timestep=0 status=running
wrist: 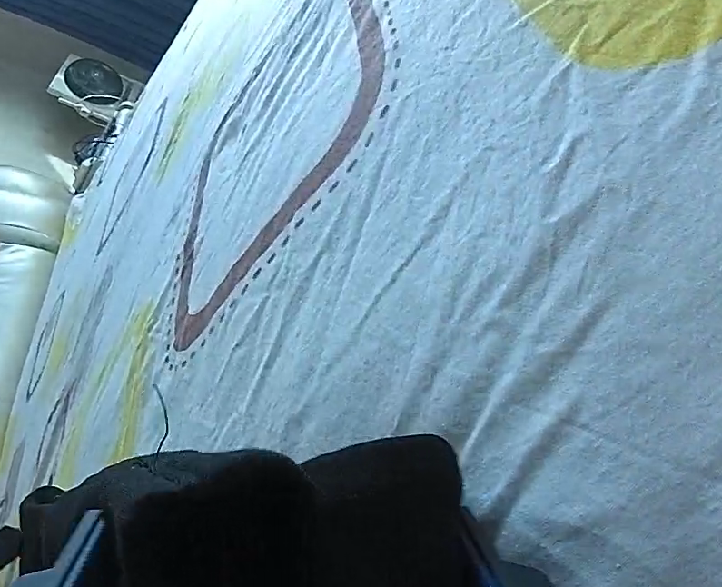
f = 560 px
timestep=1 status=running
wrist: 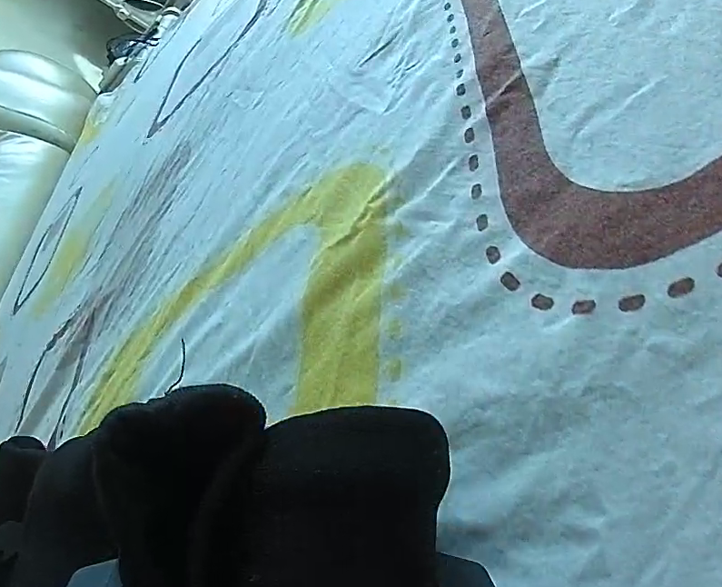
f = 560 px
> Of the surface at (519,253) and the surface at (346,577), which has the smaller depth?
The surface at (346,577)
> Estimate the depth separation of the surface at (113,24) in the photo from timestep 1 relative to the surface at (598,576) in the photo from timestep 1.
About 212.9 centimeters
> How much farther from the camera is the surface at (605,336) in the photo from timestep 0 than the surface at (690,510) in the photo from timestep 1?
3.1 centimeters
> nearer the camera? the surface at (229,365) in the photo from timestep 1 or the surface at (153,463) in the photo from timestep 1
The surface at (153,463) in the photo from timestep 1
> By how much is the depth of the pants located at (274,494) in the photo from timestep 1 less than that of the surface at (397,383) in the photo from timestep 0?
6.4 centimeters
